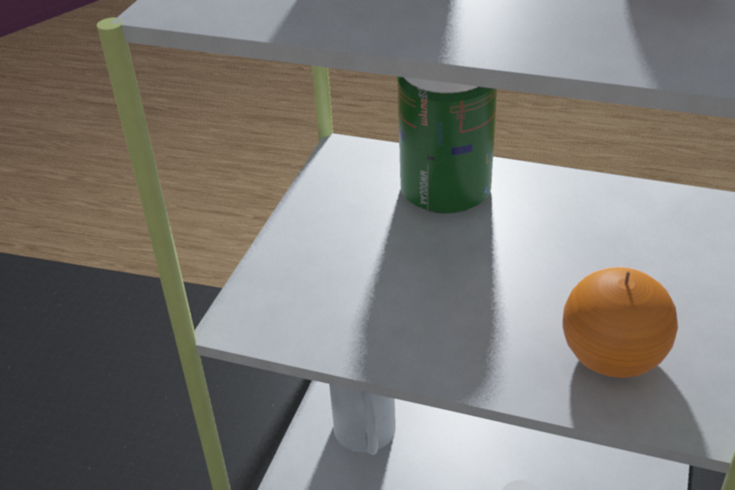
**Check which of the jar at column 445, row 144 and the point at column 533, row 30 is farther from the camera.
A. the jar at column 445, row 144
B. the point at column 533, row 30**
A

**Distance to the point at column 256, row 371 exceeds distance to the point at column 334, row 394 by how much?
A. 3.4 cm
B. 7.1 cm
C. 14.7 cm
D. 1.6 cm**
C

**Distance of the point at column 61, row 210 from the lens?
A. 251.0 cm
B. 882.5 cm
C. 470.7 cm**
A

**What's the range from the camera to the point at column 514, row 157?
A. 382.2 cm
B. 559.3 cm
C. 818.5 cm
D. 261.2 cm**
D

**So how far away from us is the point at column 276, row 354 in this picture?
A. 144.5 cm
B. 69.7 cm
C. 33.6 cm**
B

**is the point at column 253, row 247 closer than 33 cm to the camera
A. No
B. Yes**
A

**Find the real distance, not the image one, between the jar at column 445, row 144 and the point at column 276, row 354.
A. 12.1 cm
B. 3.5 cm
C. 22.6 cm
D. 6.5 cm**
C

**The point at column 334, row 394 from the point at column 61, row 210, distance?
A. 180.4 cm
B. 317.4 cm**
A

